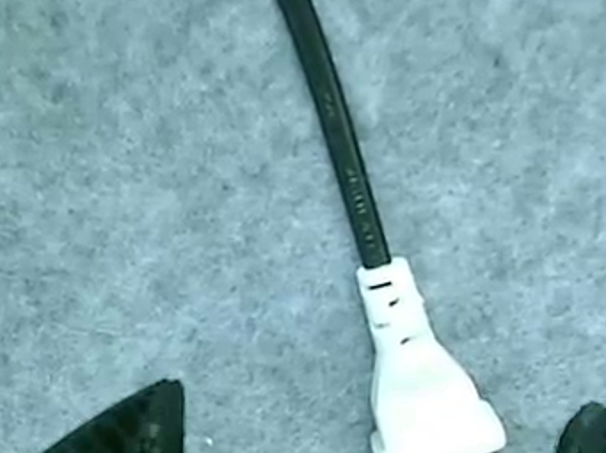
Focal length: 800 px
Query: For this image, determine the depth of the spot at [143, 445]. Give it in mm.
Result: about 107 millimeters
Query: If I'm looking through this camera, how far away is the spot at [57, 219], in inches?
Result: about 5.9 inches
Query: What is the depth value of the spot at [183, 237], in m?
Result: about 0.151 meters
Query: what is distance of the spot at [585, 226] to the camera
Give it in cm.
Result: about 15.2 centimeters
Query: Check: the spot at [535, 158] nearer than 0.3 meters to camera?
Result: yes
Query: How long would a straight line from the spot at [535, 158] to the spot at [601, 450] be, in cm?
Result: about 5.7 centimeters
